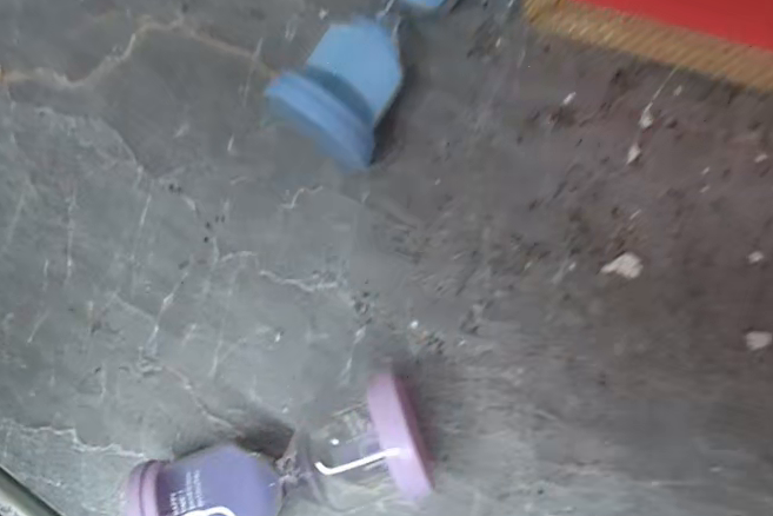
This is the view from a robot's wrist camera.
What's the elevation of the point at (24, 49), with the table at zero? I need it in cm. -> 0.0 centimeters.
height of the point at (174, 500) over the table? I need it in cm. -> 3.9 centimeters.
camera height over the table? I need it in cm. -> 29.4 centimeters.
